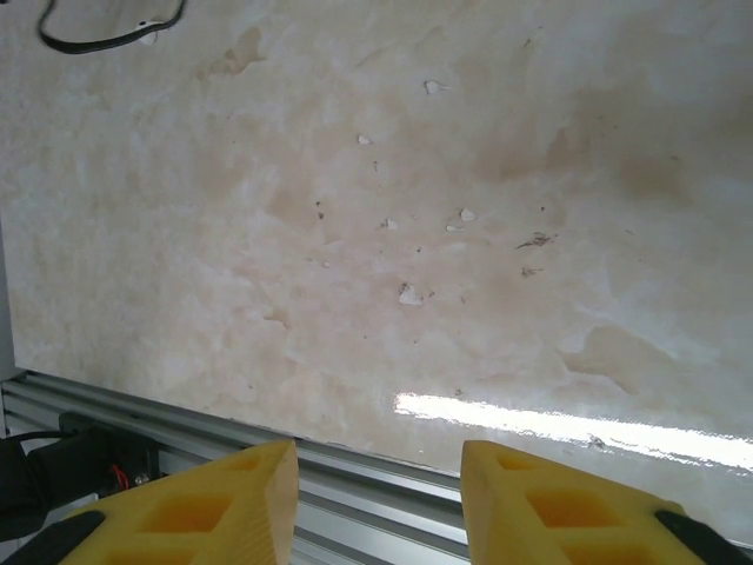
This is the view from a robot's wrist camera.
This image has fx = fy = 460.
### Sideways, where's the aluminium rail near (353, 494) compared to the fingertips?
Left by 15 mm.

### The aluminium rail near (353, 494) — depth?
Around 306 mm.

